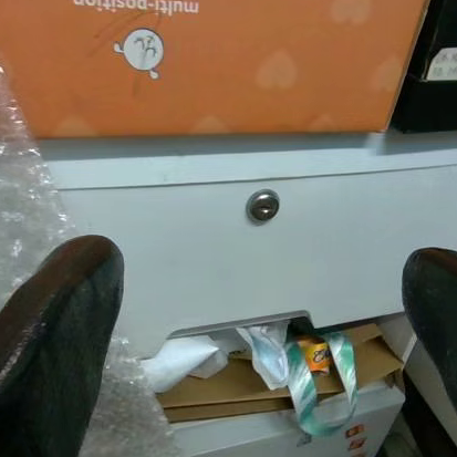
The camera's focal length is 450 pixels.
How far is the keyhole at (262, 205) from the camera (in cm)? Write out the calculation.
True span ≈ 2.3 cm
Edge pixels: (246, 214), (278, 198)
Apparent span = √((278 - 246)² + (214 - 198)²) = 36 px
Depth = focal length × true span / apparent span = 450 × 2.3 / 36 = 28.8 cm
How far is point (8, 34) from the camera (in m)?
0.17
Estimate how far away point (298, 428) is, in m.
0.46
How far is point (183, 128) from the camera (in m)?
0.23
